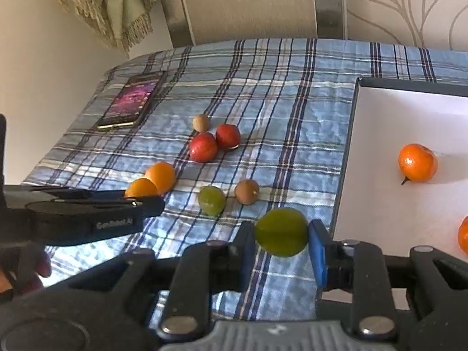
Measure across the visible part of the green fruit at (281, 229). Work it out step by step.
Actual size: about 2.2 cm
Opposite edges: (281, 207), (281, 256)
Size in pixels = 256 - 207 = 49 px
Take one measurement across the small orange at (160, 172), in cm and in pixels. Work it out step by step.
Actual size: about 3.2 cm
Opposite edges: (153, 164), (172, 187)
Size in pixels = sqrt((172 - 153)^2 + (187 - 164)^2) = 30 px
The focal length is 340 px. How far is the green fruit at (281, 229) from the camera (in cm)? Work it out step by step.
Distance = focal length * actual size / size in pixels = 340 * 2.2 / 49 = 15.3 cm
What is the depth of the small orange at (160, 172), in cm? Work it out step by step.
Distance = focal length * actual size / size in pixels = 340 * 3.2 / 30 = 36.3 cm
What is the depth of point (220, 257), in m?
0.093
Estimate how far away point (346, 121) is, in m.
0.411
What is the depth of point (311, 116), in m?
0.429
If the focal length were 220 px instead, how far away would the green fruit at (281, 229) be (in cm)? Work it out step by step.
Distance = focal length * actual size / size in pixels = 220 * 2.2 / 49 = 9.9 cm
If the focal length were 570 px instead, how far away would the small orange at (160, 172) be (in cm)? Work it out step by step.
Distance = focal length * actual size / size in pixels = 570 * 3.2 / 30 = 60.8 cm
